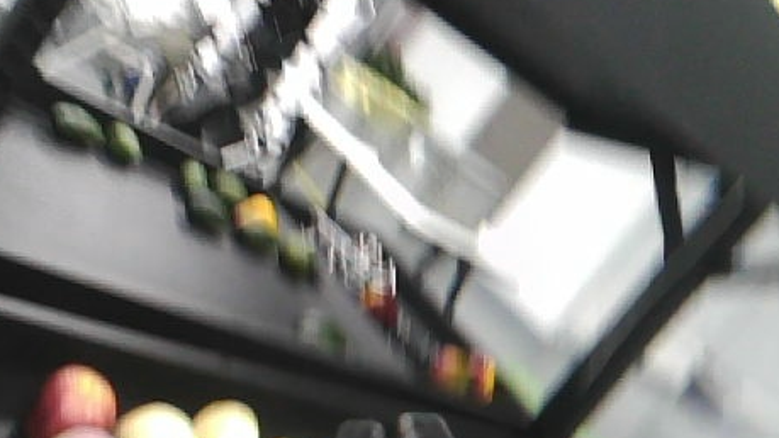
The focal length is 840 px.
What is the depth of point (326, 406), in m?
1.08
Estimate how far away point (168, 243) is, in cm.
138.4
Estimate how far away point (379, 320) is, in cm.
162.7
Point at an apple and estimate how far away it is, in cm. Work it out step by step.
Pixel: (77, 394)
Opposite edges: (60, 368), (74, 424)
Span in the image = sqrt((74 - 60)**2 + (424 - 368)**2) = 58 px
Real span ~ 5.6 cm
Distance from the camera = focal length * real span / span in the image = 840 * 5.6 / 58 = 81.1 cm
